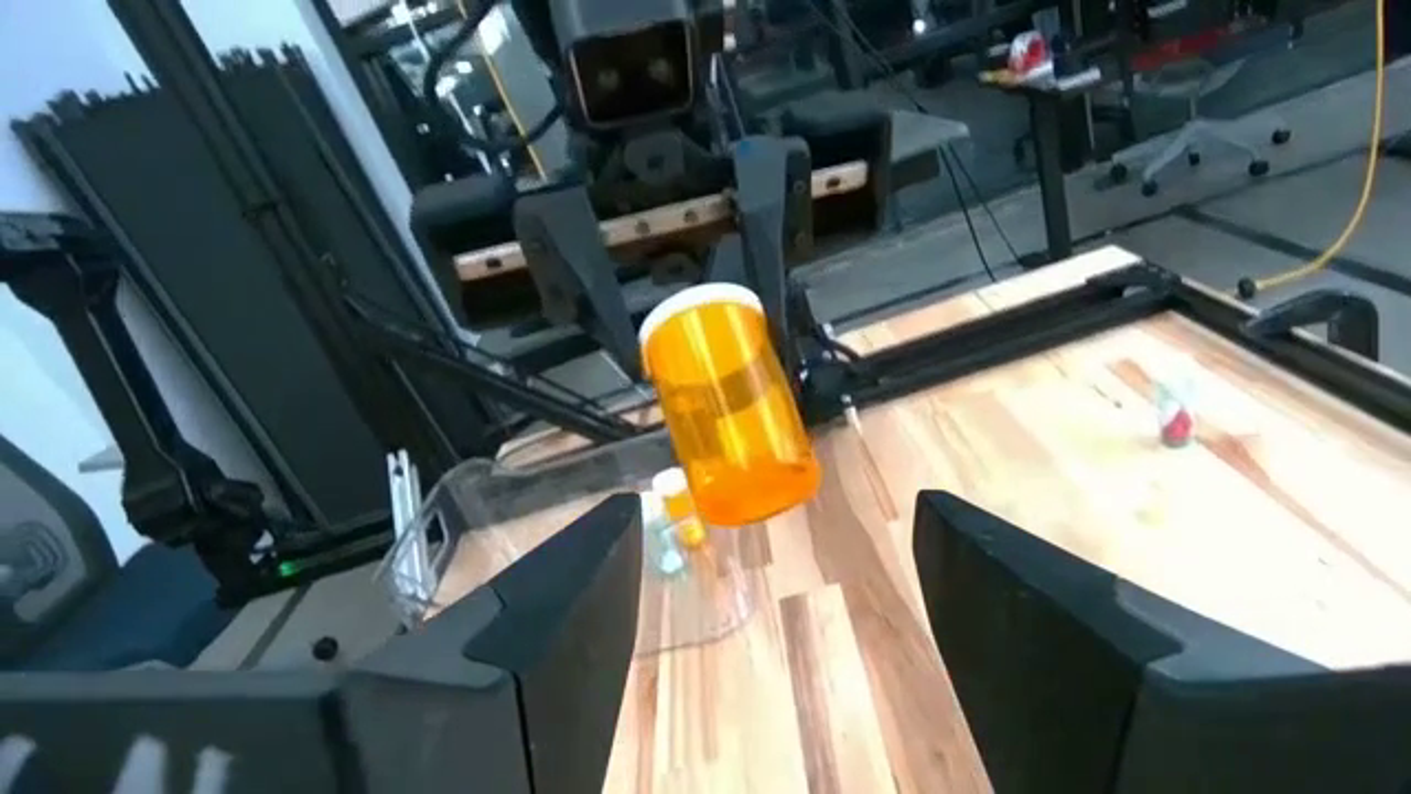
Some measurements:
[request] What is the length of the orange medicine bottle at pixel (737,431) at its widest or tallest, whichever is longer, in centimetres?
[reply] 6.8 centimeters
[request] Please work out how wide the orange medicine bottle at pixel (737,431) is. Give it in centimetres.
[reply] 3.7 centimeters
[request] For the orange medicine bottle at pixel (737,431) and the small bottle at pixel (688,539), which is farther from the camera?
[reply] the small bottle
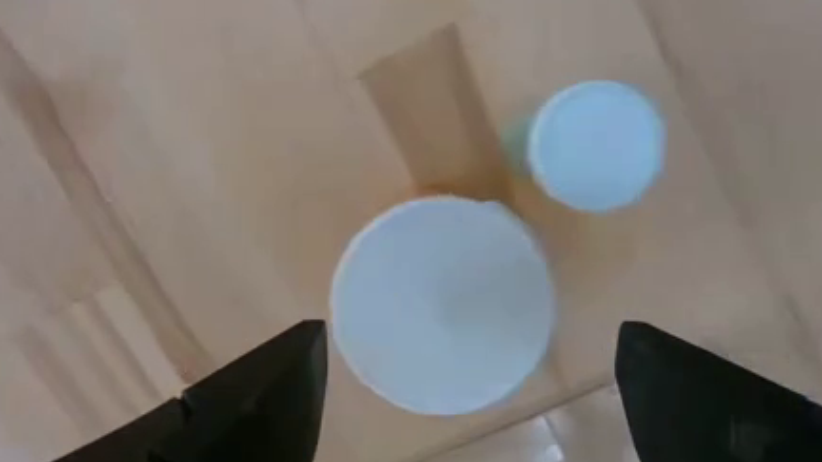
[request] Please work out how wide the white cap at pixel (596,141) is. Give it in centimetres.
[reply] 2.7 centimeters
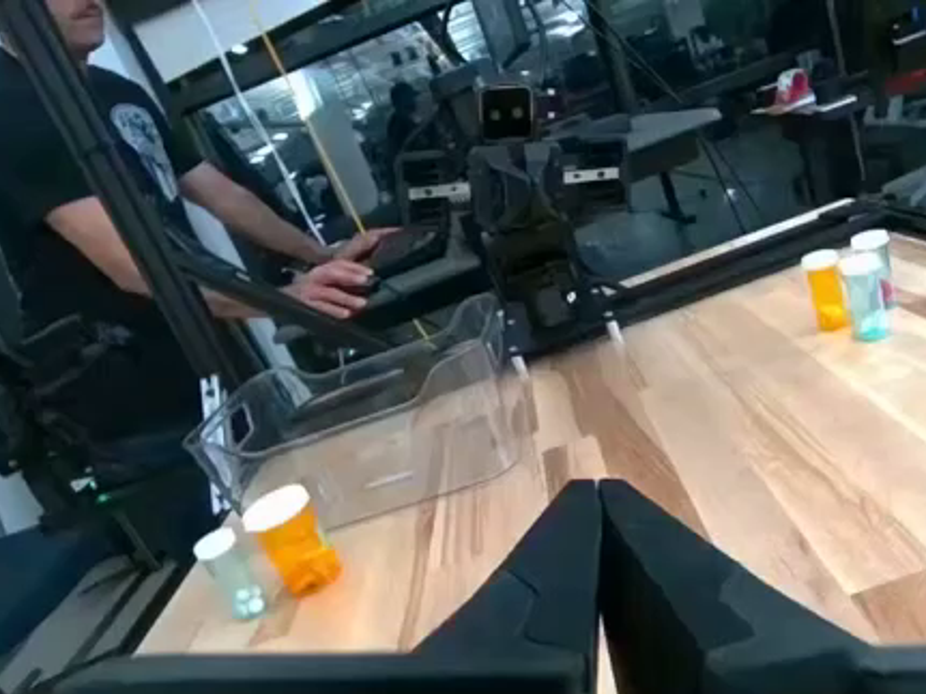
[request] Please work out how wide the orange bottle at pixel (282,516) is. Give it in centimetres.
[reply] 3.7 centimeters
